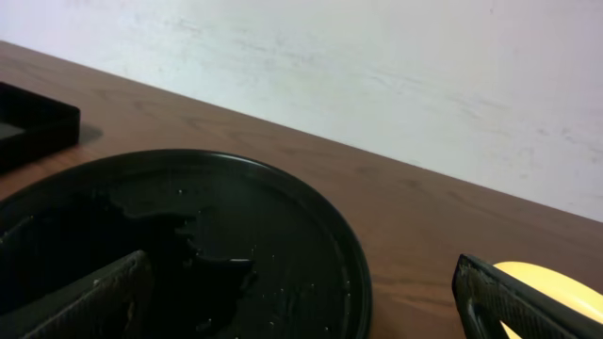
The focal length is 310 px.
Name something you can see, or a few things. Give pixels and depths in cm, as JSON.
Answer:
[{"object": "yellow plate", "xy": [557, 288], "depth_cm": 34.6}]

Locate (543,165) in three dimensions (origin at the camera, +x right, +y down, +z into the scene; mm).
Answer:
(442, -5, 547)

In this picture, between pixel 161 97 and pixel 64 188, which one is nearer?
pixel 64 188

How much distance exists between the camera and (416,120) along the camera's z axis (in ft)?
1.864

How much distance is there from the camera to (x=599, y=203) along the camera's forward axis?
0.550 m

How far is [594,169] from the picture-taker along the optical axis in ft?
1.738

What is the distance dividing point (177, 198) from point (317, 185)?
200 millimetres

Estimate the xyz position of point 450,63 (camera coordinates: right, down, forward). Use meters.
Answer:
(0.258, -0.177, 0.514)

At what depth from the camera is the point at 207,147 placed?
50.7 cm

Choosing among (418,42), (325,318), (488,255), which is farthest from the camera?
(418,42)

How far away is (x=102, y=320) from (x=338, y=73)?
553 millimetres

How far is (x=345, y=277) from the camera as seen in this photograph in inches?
12.69

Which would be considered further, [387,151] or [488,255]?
[387,151]

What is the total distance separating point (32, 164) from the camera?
1.258 ft

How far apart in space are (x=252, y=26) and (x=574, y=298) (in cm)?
61.6

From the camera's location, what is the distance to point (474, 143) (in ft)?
1.840

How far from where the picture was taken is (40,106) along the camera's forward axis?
44.2 centimetres

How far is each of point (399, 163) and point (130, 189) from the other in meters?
0.464
